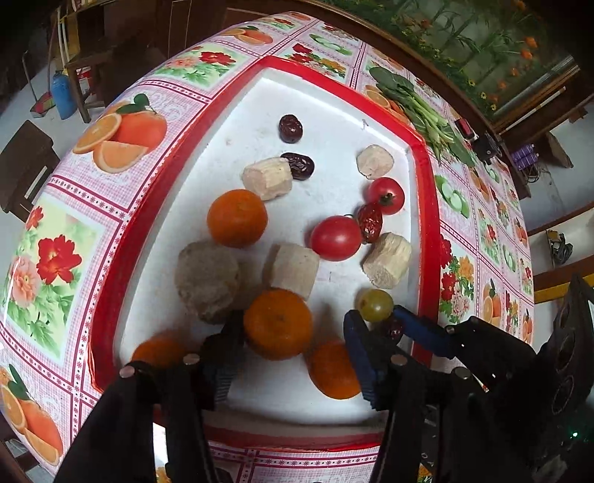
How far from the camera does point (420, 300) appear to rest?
6.35 inches

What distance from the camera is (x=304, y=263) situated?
123 mm

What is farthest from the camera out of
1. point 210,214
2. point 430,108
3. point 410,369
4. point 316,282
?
point 430,108

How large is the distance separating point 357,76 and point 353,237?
30.2 cm

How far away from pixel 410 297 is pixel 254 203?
0.470 ft

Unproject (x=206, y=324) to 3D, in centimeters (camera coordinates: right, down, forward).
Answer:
(-4.9, 3.8, 11.7)

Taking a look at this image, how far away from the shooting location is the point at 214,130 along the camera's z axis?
14.6 centimetres

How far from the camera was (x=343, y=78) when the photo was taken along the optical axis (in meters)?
0.244

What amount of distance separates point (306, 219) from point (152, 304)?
113mm

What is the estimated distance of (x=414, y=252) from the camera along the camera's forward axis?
184 millimetres

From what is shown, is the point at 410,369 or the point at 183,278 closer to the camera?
the point at 410,369

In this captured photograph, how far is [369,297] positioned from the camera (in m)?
0.142

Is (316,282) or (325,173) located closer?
(316,282)

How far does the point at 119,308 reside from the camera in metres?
0.093

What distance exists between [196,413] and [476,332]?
17.4cm

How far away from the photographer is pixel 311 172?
15.6cm

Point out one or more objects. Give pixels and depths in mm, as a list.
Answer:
- orange (277, 324): 99 mm
- red-rimmed white tray (423, 208): 191 mm

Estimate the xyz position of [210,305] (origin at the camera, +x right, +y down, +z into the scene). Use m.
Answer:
(-0.038, 0.023, 0.097)
